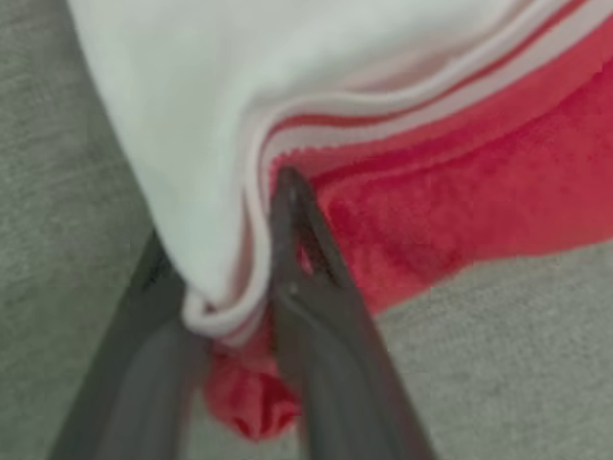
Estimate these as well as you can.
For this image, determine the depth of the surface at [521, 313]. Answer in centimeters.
12.4
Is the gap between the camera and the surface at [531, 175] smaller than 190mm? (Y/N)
Y.
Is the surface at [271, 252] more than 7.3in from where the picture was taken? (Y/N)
N.
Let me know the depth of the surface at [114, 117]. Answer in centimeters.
8.6
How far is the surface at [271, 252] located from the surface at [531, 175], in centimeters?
4.6
